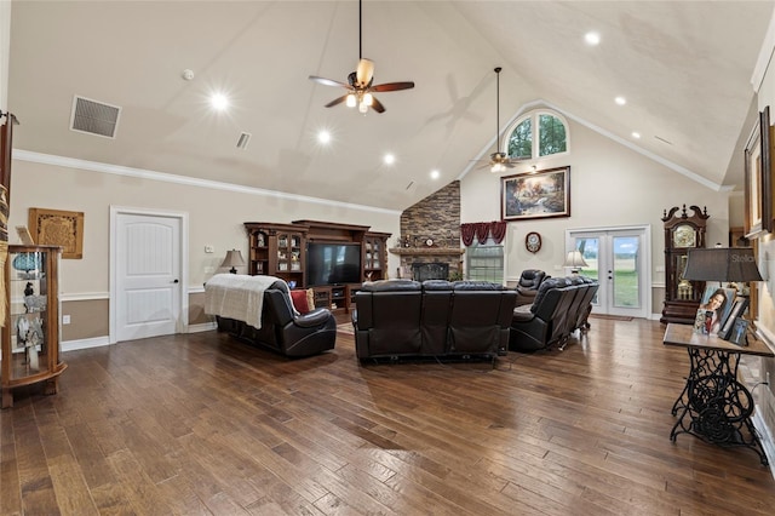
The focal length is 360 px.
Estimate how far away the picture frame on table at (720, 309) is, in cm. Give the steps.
Endpoints: (733, 288), (715, 332)
Actual size ≈ 34.0 cm
Apparent size = √((733 − 715)² + (332 − 288)²) = 48 px
Distance from the camera = focal length × actual size ÷ apparent size = 360 × 34.0 ÷ 48 = 255.0 cm
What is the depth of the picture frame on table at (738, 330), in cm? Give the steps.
Endpoints: (739, 318), (739, 346)
Actual size ≈ 18.3 cm
Apparent size = 346 − 318 = 28 px
Distance from the camera = focal length × actual size ÷ apparent size = 360 × 18.3 ÷ 28 = 235.3 cm
